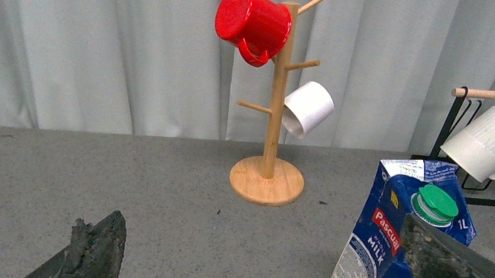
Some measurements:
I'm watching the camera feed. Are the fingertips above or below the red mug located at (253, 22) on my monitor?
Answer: Below
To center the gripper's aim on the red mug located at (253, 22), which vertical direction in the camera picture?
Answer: Up
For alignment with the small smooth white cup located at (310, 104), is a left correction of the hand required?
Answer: No
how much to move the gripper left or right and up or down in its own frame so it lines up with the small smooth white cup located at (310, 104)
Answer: Right: 111 millimetres, down: 105 millimetres
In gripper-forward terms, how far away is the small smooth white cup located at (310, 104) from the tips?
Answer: 395 millimetres
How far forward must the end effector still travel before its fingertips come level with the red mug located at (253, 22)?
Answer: 326 millimetres
